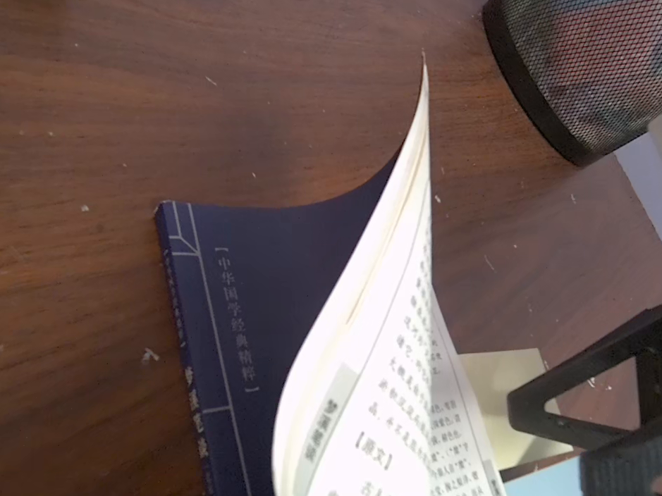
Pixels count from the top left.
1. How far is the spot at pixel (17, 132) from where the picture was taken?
About 14.4 cm.
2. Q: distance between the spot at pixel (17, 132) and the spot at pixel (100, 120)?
Estimated: 2.6 cm.
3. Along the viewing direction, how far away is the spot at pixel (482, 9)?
48.2 cm.
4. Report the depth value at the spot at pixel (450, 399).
21.5 cm from the camera.
